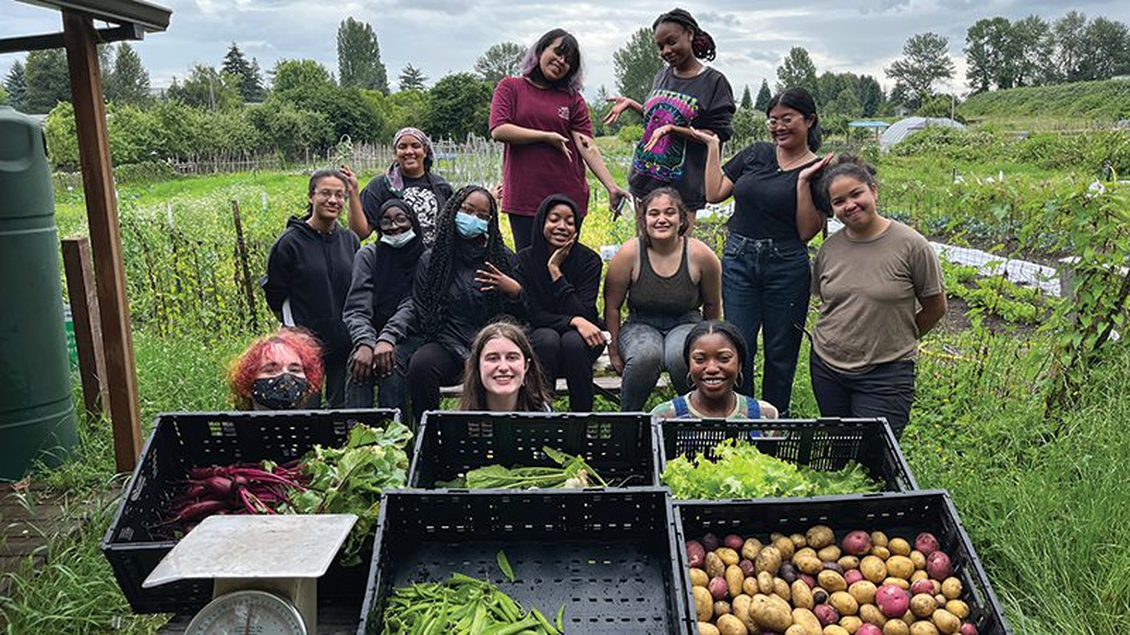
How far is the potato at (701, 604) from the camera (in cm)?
206.2
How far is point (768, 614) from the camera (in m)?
2.01
